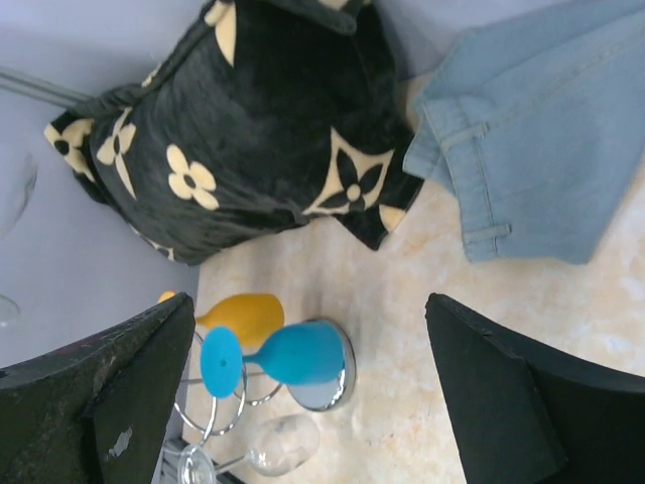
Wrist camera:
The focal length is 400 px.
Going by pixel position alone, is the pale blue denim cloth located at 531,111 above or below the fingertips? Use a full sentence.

In the picture, the pale blue denim cloth located at 531,111 is above the fingertips.

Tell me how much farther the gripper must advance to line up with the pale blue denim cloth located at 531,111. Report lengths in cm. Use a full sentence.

In the pointing direction, the distance still to close between the jaws and the pale blue denim cloth located at 531,111 is 30.9 centimetres.

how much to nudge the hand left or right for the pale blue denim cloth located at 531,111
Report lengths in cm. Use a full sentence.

Laterally, the pale blue denim cloth located at 531,111 lies away from the gripper tips by 23.6 centimetres to the right.

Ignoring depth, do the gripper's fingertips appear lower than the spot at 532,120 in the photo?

Yes.

